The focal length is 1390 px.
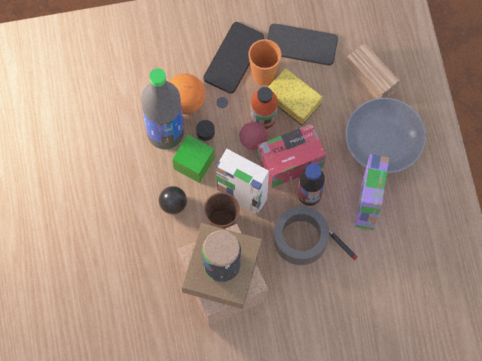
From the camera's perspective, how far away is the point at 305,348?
106.58 inches

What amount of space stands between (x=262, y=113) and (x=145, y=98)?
0.254m

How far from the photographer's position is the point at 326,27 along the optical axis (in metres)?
2.921

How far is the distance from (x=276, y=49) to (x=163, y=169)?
0.333m

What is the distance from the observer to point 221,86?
9.416 feet

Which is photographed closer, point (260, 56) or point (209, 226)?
point (209, 226)

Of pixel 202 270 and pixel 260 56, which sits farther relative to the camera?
pixel 260 56

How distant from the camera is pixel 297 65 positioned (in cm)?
289.4

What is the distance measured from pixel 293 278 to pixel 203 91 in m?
0.421

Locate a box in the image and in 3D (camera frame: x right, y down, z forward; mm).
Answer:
[372, 192], at (249, 22, 2628)

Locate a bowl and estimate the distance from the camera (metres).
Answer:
[385, 133], 2.843 metres

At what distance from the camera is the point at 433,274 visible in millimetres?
2755

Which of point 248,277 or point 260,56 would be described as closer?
point 248,277

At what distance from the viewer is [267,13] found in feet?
9.615

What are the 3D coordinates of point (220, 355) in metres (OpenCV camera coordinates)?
(-0.040, 0.341, 2.702)

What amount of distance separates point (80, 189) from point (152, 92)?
1.008 ft

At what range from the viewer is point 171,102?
2642 millimetres

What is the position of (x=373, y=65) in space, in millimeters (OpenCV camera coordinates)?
(270, -234, 2835)

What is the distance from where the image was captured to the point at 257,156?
2823 mm
